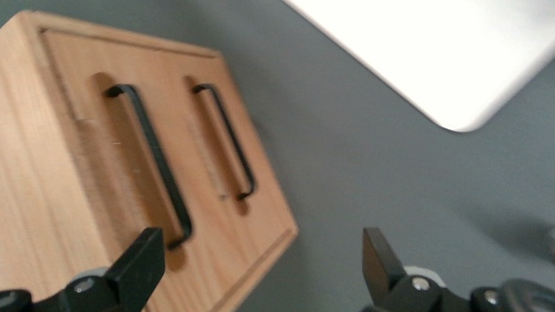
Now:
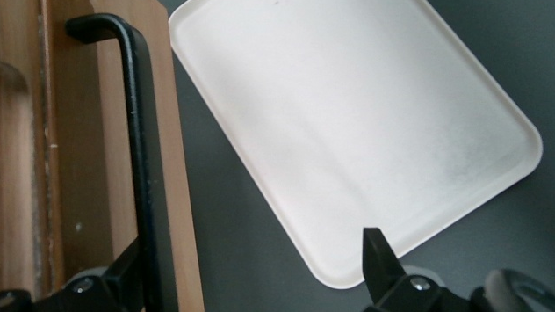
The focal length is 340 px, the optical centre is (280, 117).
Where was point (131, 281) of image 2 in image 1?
on the gripper
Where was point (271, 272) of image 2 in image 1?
[405, 136]
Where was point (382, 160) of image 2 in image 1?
[476, 27]
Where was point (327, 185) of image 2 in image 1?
[434, 61]
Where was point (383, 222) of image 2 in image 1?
[487, 75]
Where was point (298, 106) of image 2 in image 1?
[395, 7]
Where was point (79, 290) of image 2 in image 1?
on the gripper
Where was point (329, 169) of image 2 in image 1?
[433, 47]
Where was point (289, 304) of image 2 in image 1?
[425, 155]
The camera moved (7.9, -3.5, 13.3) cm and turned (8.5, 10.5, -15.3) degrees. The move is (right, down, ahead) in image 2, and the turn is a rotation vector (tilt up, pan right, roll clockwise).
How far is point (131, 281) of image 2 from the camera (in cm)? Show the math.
Same point in image 1: it moves with the camera, so can't triangulate
Depth by eye ≈ 11.5 cm
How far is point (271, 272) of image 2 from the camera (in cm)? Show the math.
Same point in image 1: (405, 136)
Lens distortion: small
Without the rotation = (405, 136) rotated by (-8.5, -10.5, 15.3) degrees = (325, 209)
Disparity in y = 209 - 272 = -63 px
Pixels from centre = 209 - 117 = 92 px
Depth = (focal length × move down - pixels from centre × move ahead) / disparity = (340 × (-3.5) - 92 × 13.3) / (-63) = (-1190 - 1223.6) / (-63) = -2413.6 / (-63) = 38.3 cm
